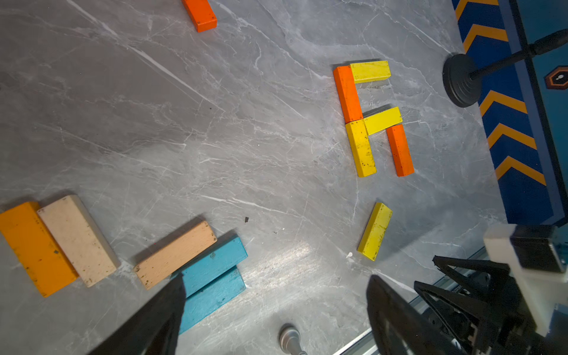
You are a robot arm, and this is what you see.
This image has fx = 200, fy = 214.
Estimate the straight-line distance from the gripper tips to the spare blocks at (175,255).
18.8 centimeters
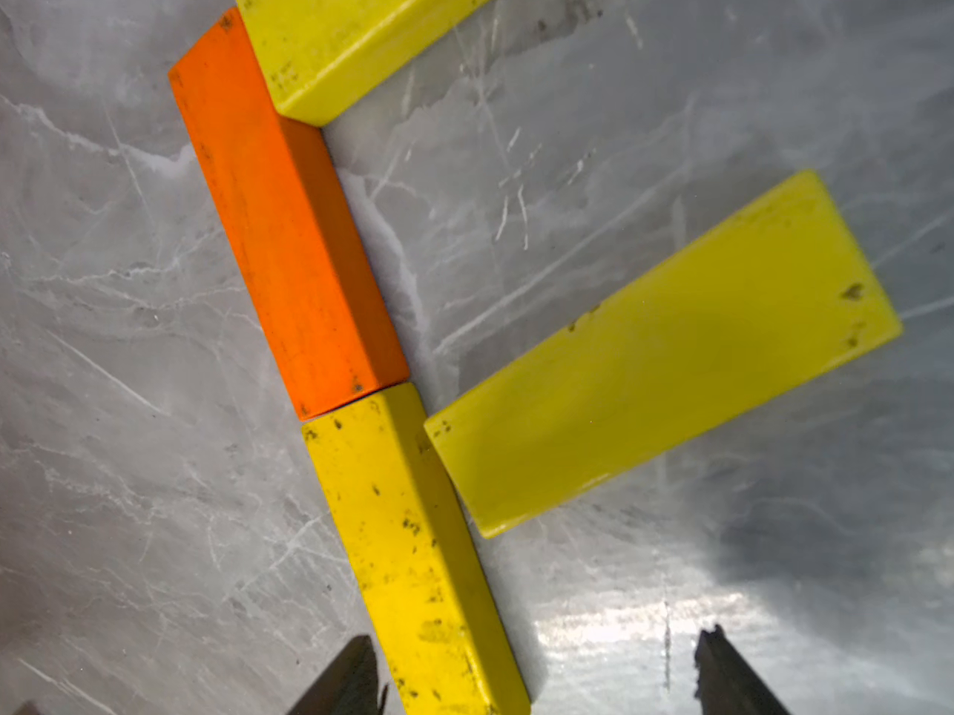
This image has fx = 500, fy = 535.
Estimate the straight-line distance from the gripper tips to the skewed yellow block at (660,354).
5.9 centimeters
